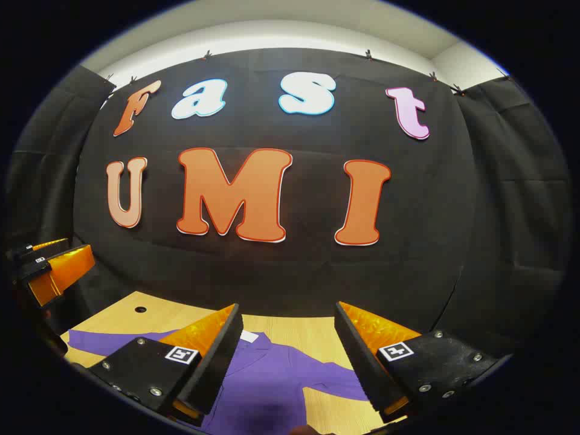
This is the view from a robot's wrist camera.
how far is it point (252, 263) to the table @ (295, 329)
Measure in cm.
32.9 cm
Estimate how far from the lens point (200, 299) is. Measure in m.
0.640 m
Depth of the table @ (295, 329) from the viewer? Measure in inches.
23.4 in
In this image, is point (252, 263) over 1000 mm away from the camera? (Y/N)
N
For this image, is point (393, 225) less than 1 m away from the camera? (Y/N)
Y
